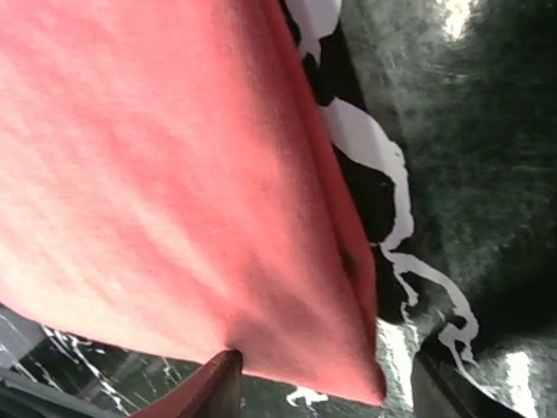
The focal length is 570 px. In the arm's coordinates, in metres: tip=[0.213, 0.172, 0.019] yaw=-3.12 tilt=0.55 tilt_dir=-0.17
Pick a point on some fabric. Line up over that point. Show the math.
Fabric: pixel (101, 153)
Where the gripper would land: (325, 363)
Error right in the image ≈ -0.048 m
Error up in the image ≈ 0.055 m
Image right, in the arm's axes = (cos(yaw), sin(yaw)) = (cos(-3.12), sin(-3.12)) = (-1.000, -0.022)
Image up, in the arm's axes = (-sin(yaw), cos(yaw)) = (0.022, -1.000)
Move = error right * image right + error up * image up = -0.048 * (-1.000, -0.022) + 0.055 * (0.022, -1.000) = (0.049, -0.054) m
Target = tip + move = (0.213, 0.172) + (0.049, -0.054) = (0.262, 0.118) m
Length of the move = sqrt(0.049^2 + (-0.054)^2) = 0.073 m
Lined up before moving (within 0.02 m)? 0.073 >= 0.02, so no
